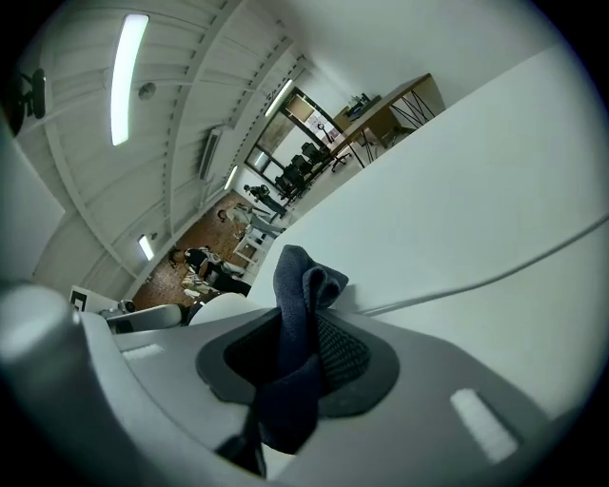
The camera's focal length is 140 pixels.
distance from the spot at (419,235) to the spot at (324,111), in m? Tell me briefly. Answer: The distance from the spot at (419,235) to the spot at (324,111) is 5.278 m.
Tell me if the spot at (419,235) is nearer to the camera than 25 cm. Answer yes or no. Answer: Yes
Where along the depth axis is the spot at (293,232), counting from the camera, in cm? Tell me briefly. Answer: Along the camera's viewing axis, the spot at (293,232) is 41.2 cm out.
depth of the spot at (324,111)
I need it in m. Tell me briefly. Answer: From the lens, the spot at (324,111) is about 3.557 m away.
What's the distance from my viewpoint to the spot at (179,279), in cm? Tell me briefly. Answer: Seen from the camera, the spot at (179,279) lies at a depth of 346.8 cm.
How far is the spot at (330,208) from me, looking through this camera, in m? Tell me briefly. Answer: The distance from the camera to the spot at (330,208) is 0.308 m.
